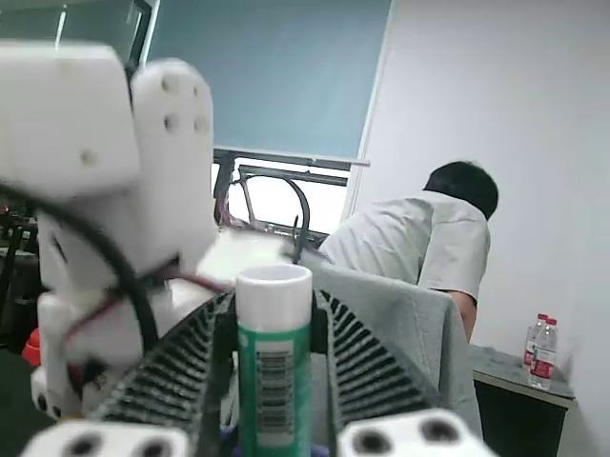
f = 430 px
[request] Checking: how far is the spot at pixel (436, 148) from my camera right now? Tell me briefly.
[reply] 2.15 metres, roughly.
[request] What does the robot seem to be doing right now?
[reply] Gripping a small white-and-green tube
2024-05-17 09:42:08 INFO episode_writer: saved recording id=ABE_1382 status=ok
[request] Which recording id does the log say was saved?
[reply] The log says the saved recording id was ABE_1382.
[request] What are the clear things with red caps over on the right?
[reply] They are plastic drink bottles with red caps and red-and-white labels.
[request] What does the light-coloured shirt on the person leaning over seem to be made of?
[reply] It seems to be made of a soft woven fabric, perhaps cotton.
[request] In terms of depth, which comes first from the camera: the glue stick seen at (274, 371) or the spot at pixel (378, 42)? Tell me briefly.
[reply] Looks like the glue stick seen at (274, 371).
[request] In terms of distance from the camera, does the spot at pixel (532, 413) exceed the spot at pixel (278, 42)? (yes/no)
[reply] No
